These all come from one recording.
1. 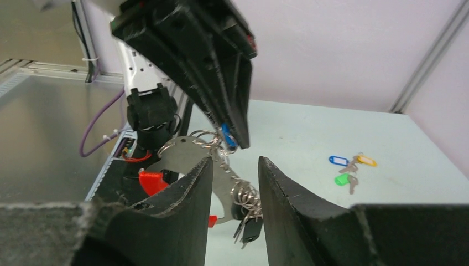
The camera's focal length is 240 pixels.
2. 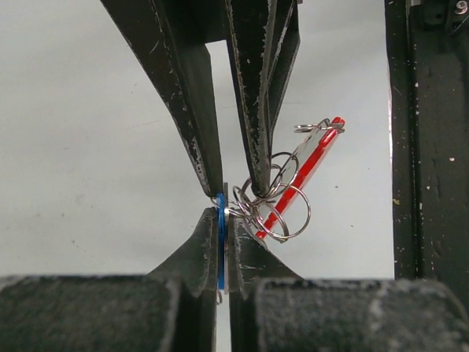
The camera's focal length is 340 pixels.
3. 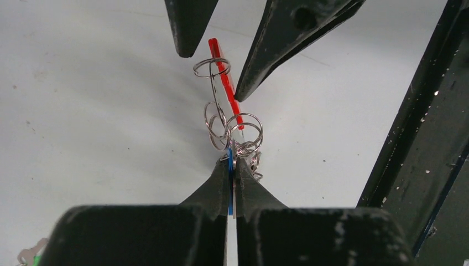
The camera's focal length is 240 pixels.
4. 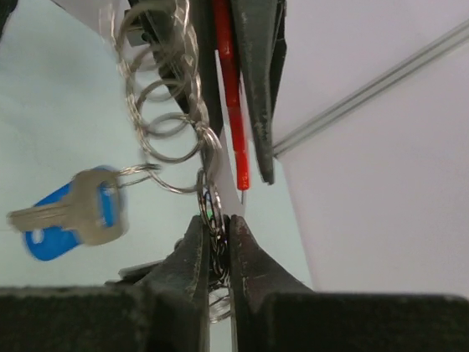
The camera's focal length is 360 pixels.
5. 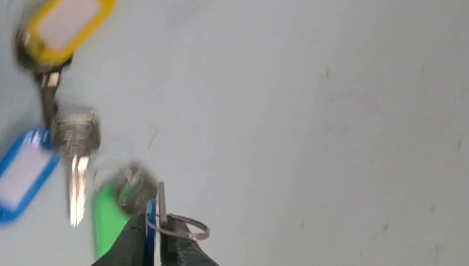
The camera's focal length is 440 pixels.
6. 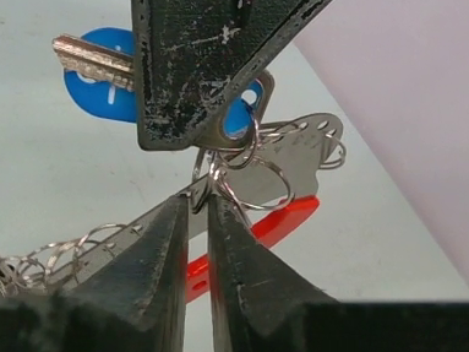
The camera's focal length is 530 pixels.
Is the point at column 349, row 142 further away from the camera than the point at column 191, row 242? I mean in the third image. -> Yes
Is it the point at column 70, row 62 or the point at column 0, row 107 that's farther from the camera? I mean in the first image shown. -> Of the point at column 70, row 62 and the point at column 0, row 107, the more remote from the camera is the point at column 70, row 62.
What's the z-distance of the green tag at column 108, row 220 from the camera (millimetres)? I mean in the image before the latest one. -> The camera depth at the green tag at column 108, row 220 is 209 mm.
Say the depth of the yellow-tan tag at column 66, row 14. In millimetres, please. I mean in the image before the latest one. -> The picture puts the yellow-tan tag at column 66, row 14 at a depth of 187 mm.
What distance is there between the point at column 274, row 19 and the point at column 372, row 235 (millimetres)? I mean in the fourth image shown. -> The Euclidean distance from the point at column 274, row 19 to the point at column 372, row 235 measures 728 mm.
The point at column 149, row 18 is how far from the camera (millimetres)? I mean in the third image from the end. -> The z-distance from the camera to the point at column 149, row 18 is 122 mm.
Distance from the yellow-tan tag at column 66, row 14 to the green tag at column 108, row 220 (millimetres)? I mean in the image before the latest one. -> The distance separating the green tag at column 108, row 220 and the yellow-tan tag at column 66, row 14 is roughly 99 mm.
